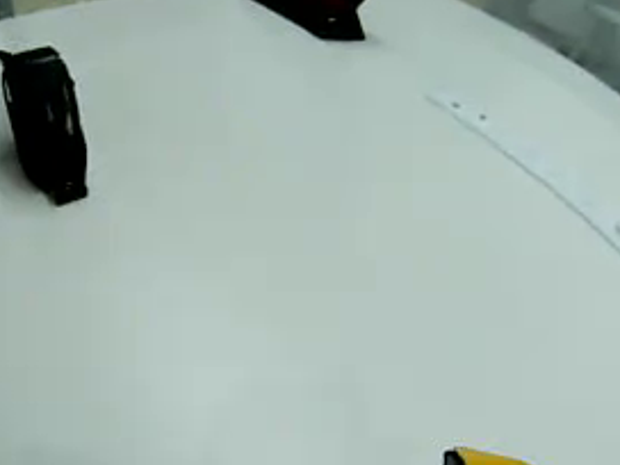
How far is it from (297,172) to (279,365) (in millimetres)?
162

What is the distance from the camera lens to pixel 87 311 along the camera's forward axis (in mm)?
236

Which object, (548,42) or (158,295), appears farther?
(548,42)

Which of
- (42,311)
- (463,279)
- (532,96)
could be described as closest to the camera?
(42,311)

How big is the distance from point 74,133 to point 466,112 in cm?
39.0

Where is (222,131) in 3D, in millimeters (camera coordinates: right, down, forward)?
(-69, -82, 378)

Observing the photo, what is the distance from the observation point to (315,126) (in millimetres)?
408

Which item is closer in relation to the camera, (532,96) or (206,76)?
(206,76)

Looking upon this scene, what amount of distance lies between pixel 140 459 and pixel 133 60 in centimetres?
38.9

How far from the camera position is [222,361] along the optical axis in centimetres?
23.7

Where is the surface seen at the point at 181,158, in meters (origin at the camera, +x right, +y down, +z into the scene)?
(-0.094, -0.055, 0.344)

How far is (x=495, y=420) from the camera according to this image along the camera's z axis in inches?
9.75

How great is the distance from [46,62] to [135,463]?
26.0 cm

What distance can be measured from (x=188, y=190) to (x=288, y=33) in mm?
321

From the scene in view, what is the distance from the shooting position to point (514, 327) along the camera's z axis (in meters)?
0.299

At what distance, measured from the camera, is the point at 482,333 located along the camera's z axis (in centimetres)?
29.0

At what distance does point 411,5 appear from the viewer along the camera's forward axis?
2.470 feet

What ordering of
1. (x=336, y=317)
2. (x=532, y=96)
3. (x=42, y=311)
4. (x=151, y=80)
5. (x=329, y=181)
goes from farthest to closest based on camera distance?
1. (x=532, y=96)
2. (x=151, y=80)
3. (x=329, y=181)
4. (x=336, y=317)
5. (x=42, y=311)

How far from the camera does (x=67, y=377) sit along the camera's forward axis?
0.207 metres

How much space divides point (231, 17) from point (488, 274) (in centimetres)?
44.1

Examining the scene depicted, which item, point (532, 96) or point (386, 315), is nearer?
point (386, 315)

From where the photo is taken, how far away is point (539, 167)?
45.0 centimetres

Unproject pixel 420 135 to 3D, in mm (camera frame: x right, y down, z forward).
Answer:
(106, -87, 437)
